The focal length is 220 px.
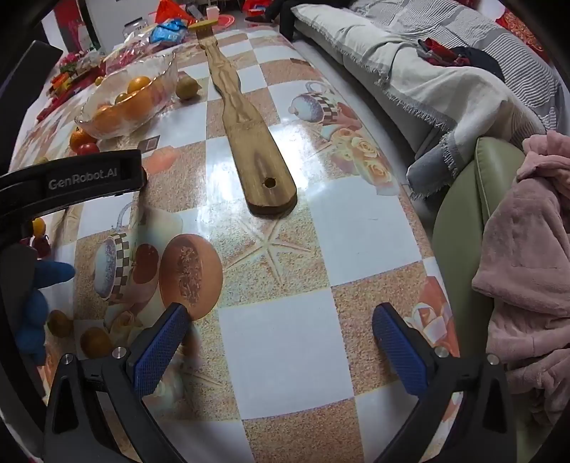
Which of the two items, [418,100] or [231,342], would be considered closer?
[231,342]

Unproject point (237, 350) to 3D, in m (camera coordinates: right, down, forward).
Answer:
(-0.020, 0.050, 0.092)

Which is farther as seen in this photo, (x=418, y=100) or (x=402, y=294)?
(x=418, y=100)

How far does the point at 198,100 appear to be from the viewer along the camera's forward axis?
0.543ft

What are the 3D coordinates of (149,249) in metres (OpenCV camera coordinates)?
(-0.076, 0.004, 0.112)

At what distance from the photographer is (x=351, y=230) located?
4.40 inches

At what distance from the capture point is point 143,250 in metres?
0.112

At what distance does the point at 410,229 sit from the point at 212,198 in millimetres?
117

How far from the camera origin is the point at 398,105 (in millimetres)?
546

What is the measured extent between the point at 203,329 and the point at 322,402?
0.220ft

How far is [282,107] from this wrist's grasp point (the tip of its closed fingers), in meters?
0.145

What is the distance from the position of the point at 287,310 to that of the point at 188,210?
0.262 feet

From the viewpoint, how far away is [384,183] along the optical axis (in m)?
0.122

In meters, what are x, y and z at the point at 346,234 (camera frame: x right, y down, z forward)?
(0.035, -0.005, 0.111)

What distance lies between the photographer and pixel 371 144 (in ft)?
0.441

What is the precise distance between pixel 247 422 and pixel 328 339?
0.058 meters

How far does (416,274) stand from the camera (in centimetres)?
10.1

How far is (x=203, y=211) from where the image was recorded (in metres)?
0.120

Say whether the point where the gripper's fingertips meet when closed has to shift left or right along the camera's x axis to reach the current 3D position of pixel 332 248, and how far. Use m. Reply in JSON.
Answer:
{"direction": "right", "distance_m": 0.025}

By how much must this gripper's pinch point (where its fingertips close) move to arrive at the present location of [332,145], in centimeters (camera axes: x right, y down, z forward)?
(3.4, -10.2, 0.4)

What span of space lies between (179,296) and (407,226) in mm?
131

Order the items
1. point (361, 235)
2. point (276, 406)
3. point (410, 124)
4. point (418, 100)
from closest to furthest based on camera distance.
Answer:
point (276, 406)
point (361, 235)
point (418, 100)
point (410, 124)

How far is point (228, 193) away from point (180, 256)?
0.046m

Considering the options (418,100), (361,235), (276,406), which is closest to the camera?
(276,406)

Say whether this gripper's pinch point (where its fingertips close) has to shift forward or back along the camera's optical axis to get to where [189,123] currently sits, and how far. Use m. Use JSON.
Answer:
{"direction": "forward", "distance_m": 0.023}

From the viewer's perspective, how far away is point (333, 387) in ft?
0.275
